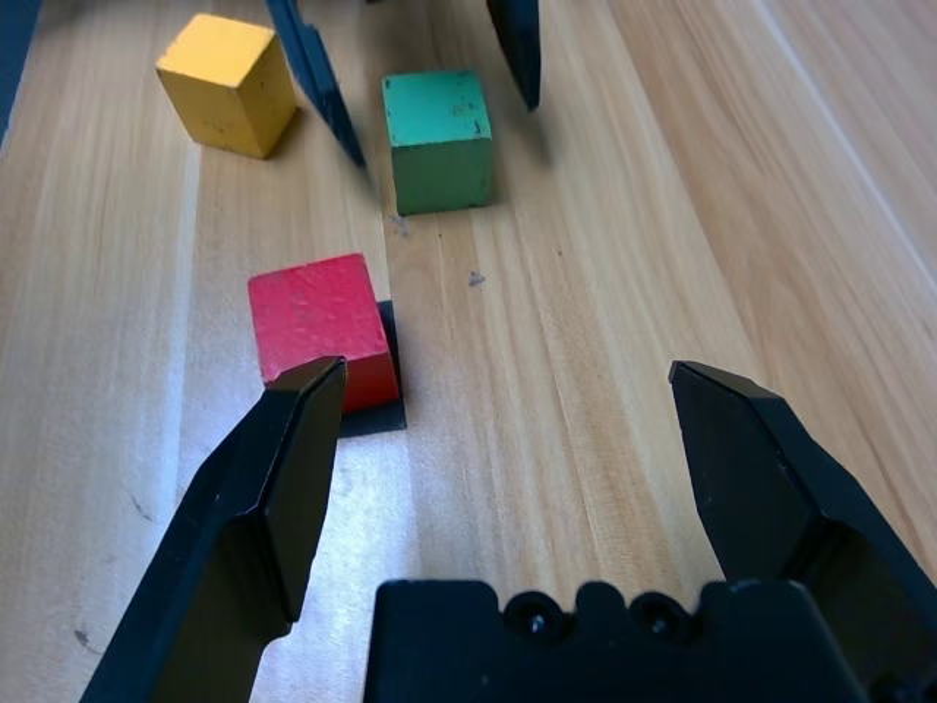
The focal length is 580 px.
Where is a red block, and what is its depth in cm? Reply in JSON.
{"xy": [321, 330], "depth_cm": 18.5}
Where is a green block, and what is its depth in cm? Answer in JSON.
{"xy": [435, 135], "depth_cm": 22.8}
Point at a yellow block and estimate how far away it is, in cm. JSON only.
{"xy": [229, 82], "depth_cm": 23.9}
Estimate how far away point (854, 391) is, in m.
0.22
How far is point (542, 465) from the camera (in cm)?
20.7
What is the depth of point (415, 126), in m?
0.23
